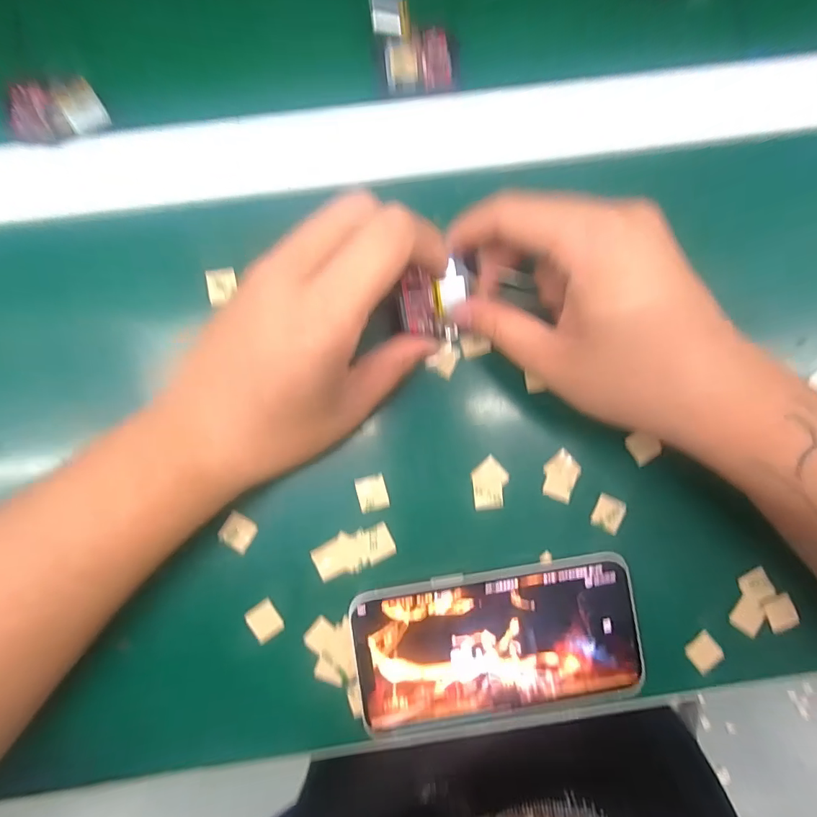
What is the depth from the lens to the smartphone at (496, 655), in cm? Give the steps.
Opposite edges: (356, 670), (638, 625)
Actual size parallel to the image plane ≈ 14.7 cm
Size in the image = √((638 − 356)² + (670 − 625)²) = 286 px
Focal length ≈ 440 px
Depth = focal length × actual size / size in the image = 440 × 14.7 / 286 = 22.6 cm
